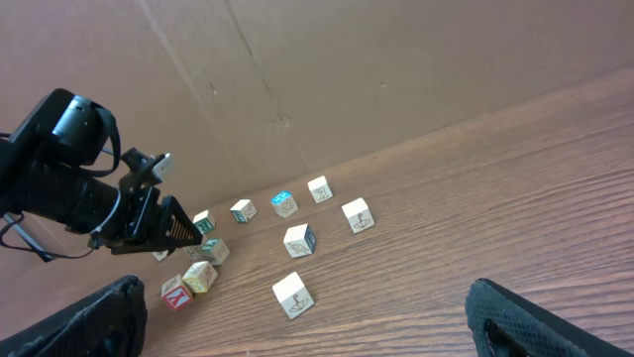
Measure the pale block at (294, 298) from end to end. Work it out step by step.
True span ~ 3.9 cm
Opposite edges: (283, 280), (303, 312)
Span in the image = sqrt((303 - 283)**2 + (312 - 280)**2) = 38 px
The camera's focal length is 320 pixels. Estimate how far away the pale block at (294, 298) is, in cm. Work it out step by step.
Depth = focal length * true span / span in the image = 320 * 3.9 / 38 = 32.8 cm
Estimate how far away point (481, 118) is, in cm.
55.1
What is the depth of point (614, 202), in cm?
29.8
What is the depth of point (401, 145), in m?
0.588
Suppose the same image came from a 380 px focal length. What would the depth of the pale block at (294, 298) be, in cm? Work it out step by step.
Depth = focal length * true span / span in the image = 380 * 3.9 / 38 = 39.0 cm
